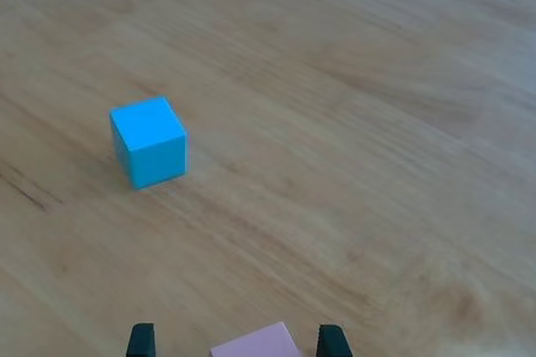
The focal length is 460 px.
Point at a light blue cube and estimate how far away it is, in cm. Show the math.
Position in the image: (149, 132)
Edge pixels: (140, 103), (161, 181)
Apparent span = √((161 - 140)² + (181 - 103)²) = 81 px
True span ≈ 4.1 cm
Distance from the camera = focal length × true span / apparent span = 460 × 4.1 / 81 = 23.3 cm
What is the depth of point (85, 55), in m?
0.307
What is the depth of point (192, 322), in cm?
20.2
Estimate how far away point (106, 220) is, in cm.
23.1
